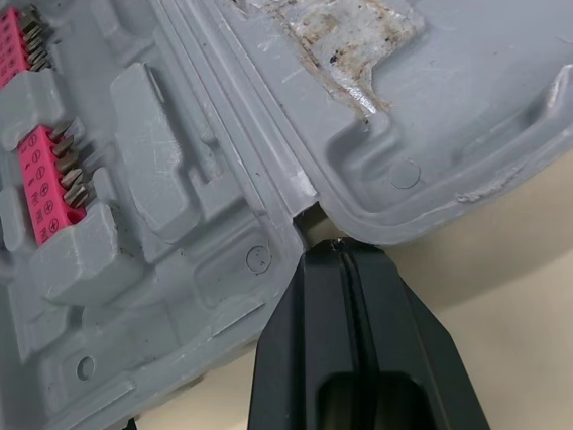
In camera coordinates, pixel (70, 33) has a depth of 18.3 cm.
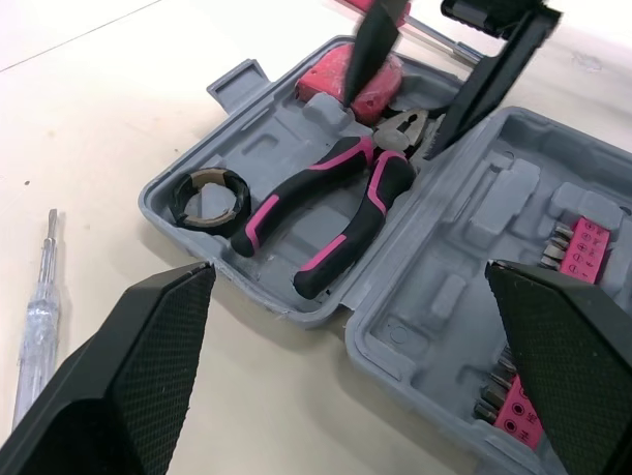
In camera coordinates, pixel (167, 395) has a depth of 7.2 cm.
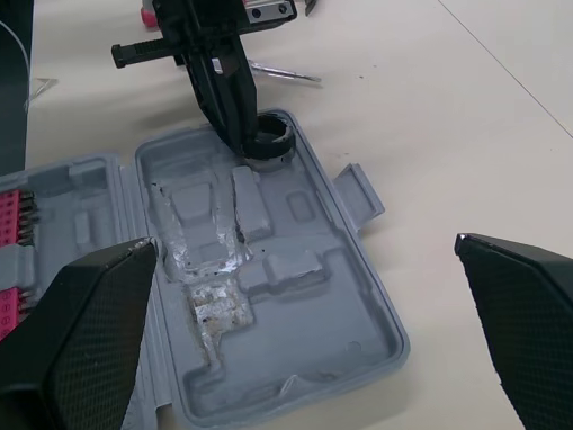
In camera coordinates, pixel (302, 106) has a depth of 36.0 cm.
